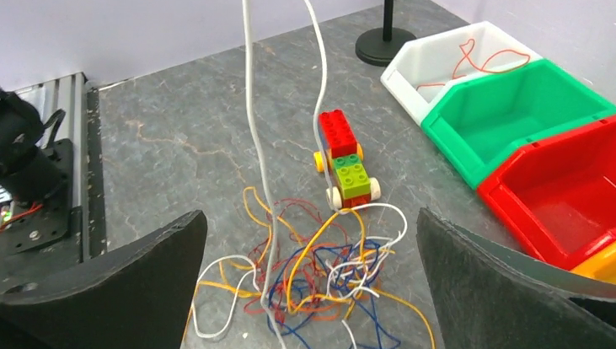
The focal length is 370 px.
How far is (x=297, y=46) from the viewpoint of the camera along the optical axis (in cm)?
70.9

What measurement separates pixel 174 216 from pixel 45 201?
18.1 centimetres

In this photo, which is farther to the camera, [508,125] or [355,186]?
[508,125]

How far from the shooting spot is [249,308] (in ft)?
1.236

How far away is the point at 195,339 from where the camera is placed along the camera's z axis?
0.362 meters

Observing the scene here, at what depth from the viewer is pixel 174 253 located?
4.57 inches

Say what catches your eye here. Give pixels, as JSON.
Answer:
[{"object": "thin white cable", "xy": [249, 99]}]

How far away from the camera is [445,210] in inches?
17.00

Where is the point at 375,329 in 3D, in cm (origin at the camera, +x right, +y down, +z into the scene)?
(6.5, 15.0, 35.1)

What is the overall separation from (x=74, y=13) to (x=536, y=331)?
0.806 m

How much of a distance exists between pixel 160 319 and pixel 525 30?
71.4cm

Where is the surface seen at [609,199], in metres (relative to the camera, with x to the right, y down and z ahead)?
(0.351, 0.029, 0.414)

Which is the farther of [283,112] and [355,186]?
[283,112]

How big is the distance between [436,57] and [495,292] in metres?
0.540

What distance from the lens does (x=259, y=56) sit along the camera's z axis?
2.288 feet

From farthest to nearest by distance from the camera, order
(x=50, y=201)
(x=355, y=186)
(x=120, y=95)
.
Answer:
(x=120, y=95) > (x=50, y=201) > (x=355, y=186)

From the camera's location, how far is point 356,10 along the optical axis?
86.3cm

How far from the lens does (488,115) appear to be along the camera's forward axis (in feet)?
1.662
